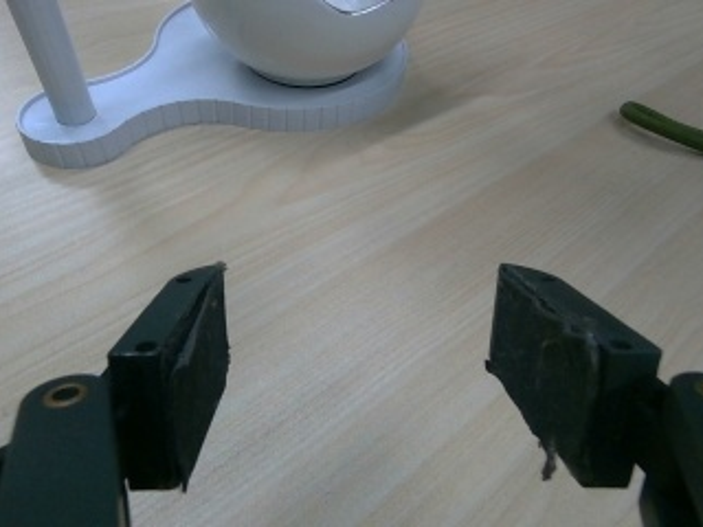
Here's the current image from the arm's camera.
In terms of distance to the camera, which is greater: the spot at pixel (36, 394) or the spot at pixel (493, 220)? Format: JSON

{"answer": "spot at pixel (493, 220)"}

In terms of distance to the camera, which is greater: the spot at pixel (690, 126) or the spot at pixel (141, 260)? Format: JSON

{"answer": "spot at pixel (690, 126)"}

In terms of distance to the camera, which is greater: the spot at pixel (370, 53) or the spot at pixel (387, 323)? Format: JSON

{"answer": "spot at pixel (370, 53)"}

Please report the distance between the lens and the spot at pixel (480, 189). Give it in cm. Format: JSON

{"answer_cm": 26.3}

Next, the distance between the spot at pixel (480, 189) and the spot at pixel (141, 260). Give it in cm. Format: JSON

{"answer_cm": 17.6}

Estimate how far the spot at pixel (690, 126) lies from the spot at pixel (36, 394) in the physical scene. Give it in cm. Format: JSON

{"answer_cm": 39.8}

